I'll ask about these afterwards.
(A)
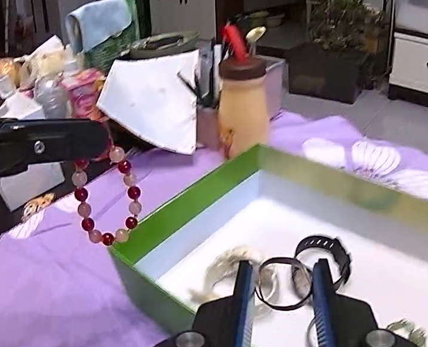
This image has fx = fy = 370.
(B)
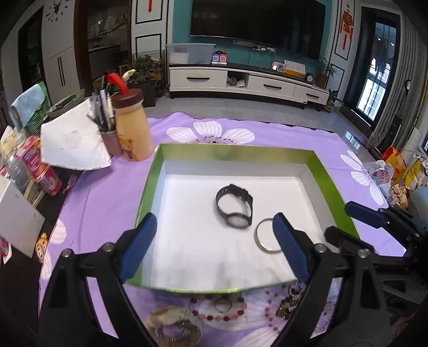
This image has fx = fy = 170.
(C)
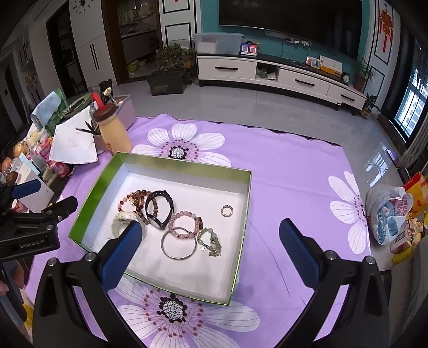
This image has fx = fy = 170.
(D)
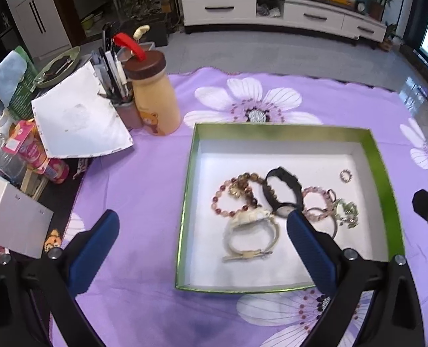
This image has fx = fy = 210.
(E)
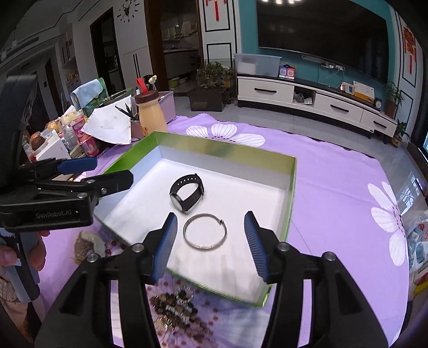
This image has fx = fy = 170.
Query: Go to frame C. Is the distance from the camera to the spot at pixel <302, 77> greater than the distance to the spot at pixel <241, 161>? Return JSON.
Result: {"answer": true}
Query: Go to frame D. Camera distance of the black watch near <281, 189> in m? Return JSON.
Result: {"answer_m": 0.292}
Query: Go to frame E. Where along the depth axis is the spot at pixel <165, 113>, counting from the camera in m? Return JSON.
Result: {"answer_m": 0.488}
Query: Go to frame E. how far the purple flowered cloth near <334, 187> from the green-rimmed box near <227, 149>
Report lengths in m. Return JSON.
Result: {"answer_m": 0.230}
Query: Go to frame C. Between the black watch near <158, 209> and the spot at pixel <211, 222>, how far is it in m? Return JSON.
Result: {"answer_m": 0.105}
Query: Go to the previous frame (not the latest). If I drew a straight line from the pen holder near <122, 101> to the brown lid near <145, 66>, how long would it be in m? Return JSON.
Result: {"answer_m": 0.097}
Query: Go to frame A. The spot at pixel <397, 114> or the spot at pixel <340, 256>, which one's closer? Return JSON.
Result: {"answer": "spot at pixel <340, 256>"}
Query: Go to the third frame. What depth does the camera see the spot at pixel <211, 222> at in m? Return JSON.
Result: {"answer_m": 0.288}
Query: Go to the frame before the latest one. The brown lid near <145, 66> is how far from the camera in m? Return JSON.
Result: {"answer_m": 0.237}
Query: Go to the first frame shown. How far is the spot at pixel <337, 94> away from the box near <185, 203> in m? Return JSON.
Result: {"answer_m": 1.621}
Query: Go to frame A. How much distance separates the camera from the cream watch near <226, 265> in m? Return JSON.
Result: {"answer_m": 0.321}
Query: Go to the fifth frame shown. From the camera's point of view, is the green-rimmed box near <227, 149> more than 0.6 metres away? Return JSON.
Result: {"answer": false}
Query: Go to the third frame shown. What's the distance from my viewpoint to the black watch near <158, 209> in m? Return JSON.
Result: {"answer_m": 0.304}
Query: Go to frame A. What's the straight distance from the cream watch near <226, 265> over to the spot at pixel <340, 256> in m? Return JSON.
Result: {"answer_m": 0.107}
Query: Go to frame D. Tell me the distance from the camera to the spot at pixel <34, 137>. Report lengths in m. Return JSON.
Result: {"answer_m": 0.228}
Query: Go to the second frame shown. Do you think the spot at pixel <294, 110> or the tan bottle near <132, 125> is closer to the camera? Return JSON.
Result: {"answer": "tan bottle near <132, 125>"}
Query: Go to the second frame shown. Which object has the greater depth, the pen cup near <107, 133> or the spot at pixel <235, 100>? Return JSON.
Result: {"answer": "spot at pixel <235, 100>"}
